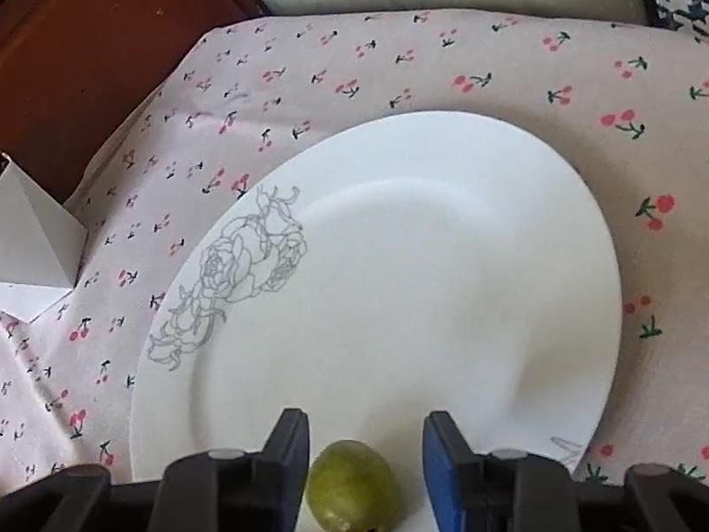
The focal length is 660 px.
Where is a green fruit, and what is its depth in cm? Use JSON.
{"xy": [350, 492], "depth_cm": 17.9}
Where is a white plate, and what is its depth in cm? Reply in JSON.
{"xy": [414, 266], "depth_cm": 24.4}
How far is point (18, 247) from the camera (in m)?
0.37
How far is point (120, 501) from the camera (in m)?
0.09
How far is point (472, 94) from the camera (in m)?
0.28
